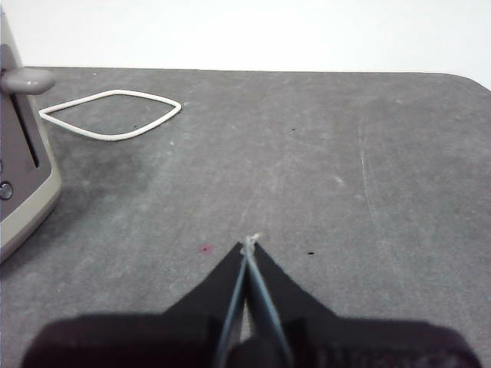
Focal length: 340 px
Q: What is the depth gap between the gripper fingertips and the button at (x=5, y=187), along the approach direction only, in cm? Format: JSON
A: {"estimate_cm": 12.3}
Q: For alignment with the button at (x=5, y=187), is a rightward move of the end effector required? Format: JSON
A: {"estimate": false}
